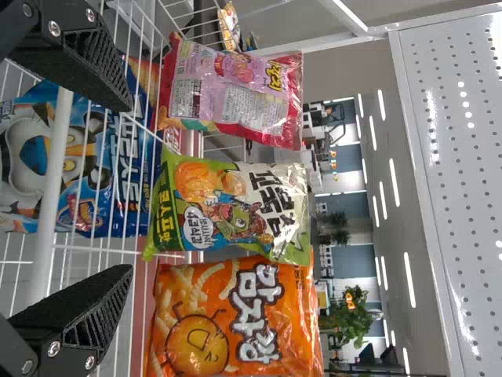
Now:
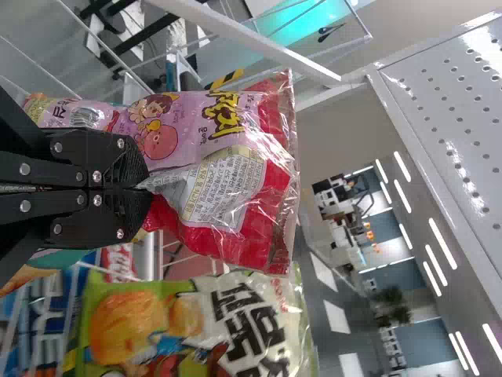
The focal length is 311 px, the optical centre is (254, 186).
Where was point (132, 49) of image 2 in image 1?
out of view
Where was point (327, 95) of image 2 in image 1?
[352, 41]
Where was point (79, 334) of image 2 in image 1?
[169, 182]
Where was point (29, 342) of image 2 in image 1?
[120, 183]
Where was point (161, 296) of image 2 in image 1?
[214, 169]
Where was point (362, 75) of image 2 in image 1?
[384, 32]
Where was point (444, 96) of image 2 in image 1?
[437, 67]
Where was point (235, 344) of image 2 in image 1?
[265, 204]
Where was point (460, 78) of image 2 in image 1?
[453, 56]
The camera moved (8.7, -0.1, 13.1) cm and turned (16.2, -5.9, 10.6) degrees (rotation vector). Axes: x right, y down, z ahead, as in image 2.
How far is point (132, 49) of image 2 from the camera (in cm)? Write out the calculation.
Same point in image 1: out of view, so can't triangulate
Depth: about 239.8 cm
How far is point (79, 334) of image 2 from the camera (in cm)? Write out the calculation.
Same point in image 1: (169, 182)
Lens distortion: small
Corrected for the turn = (169, 182) rotated by (-16.2, 5.9, -10.6) degrees = (209, 284)
Disparity in x = 209 - 79 = 130 px
Pixels from centre = 209 - 254 = -45 px
Depth = (focal length * move right - pixels from centre * move ahead) / disparity = (311 * 8.7 - (-45) * 13.1) / 130 = (2705.7 - (-589.5)) / 130 = 3295.2 / 130 = 25.3 cm
